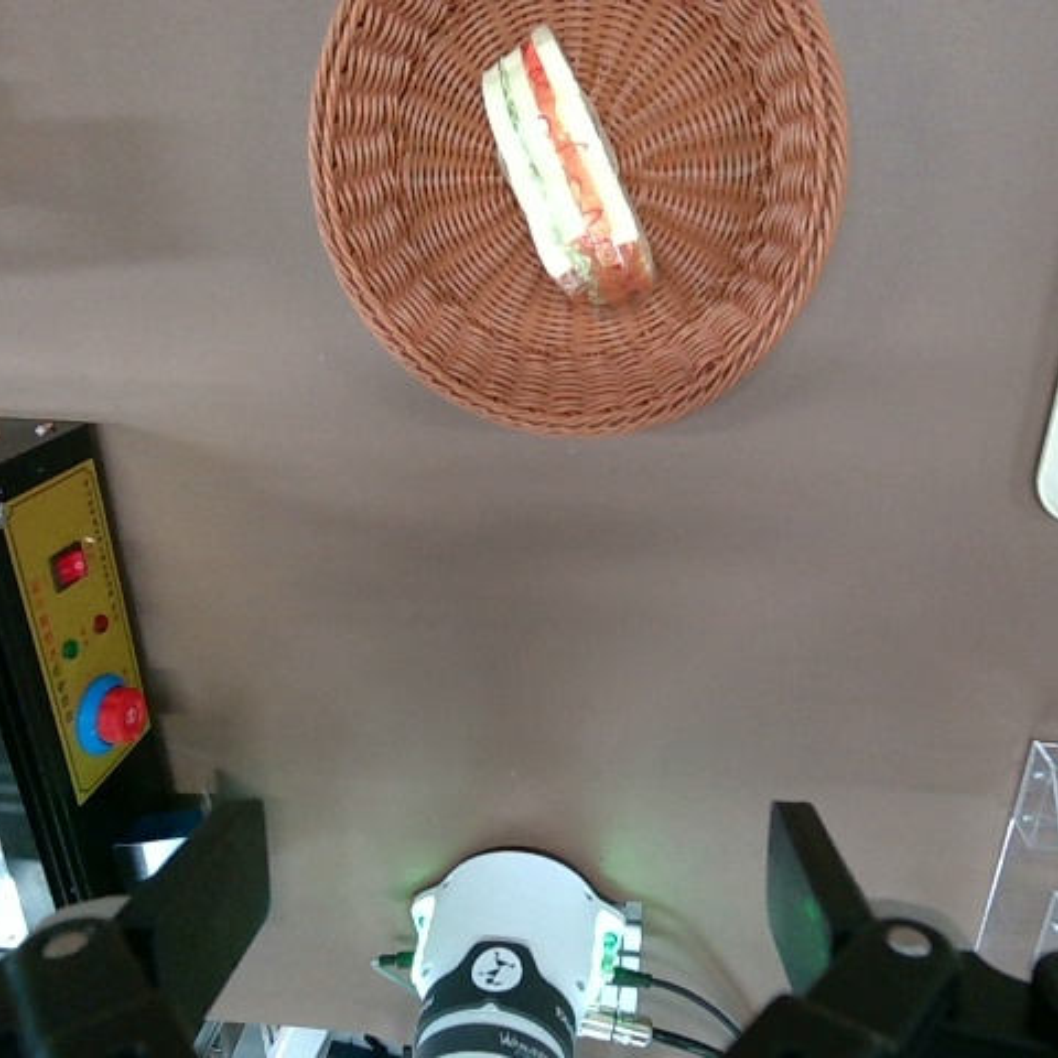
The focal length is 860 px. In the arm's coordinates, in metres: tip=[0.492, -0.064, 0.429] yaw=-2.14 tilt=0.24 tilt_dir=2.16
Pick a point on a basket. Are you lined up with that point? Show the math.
Basket: at (430, 265)
Spot straight below the gripper: (623, 388)
Error right in the picture ≈ -0.121 m
Error up in the picture ≈ 0.072 m
Picture right, in the arm's axes = (cos(yaw), sin(yaw)) = (cos(-2.14), sin(-2.14)) = (-0.539, -0.842)
Picture up, in the arm's axes = (-sin(yaw), cos(yaw)) = (0.842, -0.539)
Move = error right × picture right + error up × picture up = -0.121 × (-0.539, -0.842) + 0.072 × (0.842, -0.539) = (0.126, 0.063) m
Target = tip + move = (0.492, -0.064) + (0.126, 0.063) = (0.618, -0.001) m
Distance to move = √(0.126² + 0.063²) = 0.141 m
Lined up (within 0.02 m)? 0.141 ≥ 0.02, so no
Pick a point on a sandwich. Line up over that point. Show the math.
Sandwich: at (565, 166)
Spot straight below the gripper: (623, 388)
Error right in the picture ≈ -0.026 m
Error up in the picture ≈ 0.124 m
Picture right, in the arm's axes = (cos(yaw), sin(yaw)) = (cos(-2.14), sin(-2.14)) = (-0.539, -0.842)
Picture up, in the arm's axes = (-sin(yaw), cos(yaw)) = (0.842, -0.539)
Move = error right × picture right + error up × picture up = -0.026 × (-0.539, -0.842) + 0.124 × (0.842, -0.539) = (0.118, -0.045) m
Target = tip + move = (0.492, -0.064) + (0.118, -0.045) = (0.610, -0.109) m
Distance to move = √(0.118² + (-0.045)²) = 0.126 m
Already lined up (within 0.02 m)? 0.126 ≥ 0.02, so no
